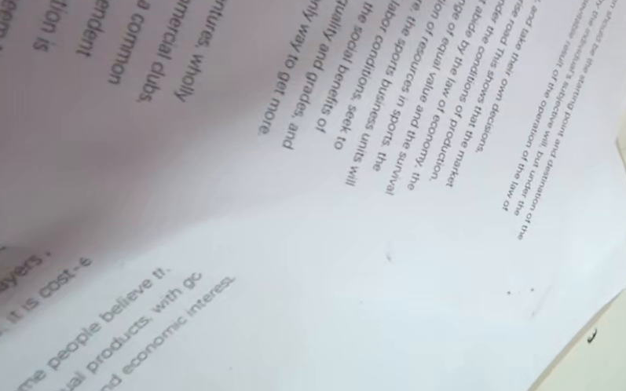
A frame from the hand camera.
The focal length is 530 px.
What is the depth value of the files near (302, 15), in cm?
approximately 13.7 cm
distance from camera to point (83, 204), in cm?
approximately 13.7 cm
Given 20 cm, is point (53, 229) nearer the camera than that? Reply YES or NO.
YES
